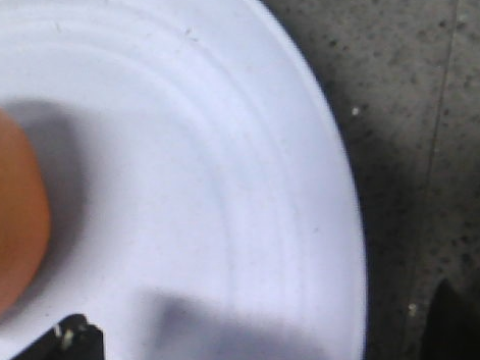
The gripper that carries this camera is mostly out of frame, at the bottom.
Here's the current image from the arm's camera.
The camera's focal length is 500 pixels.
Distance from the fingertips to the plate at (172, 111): 0.079 metres.
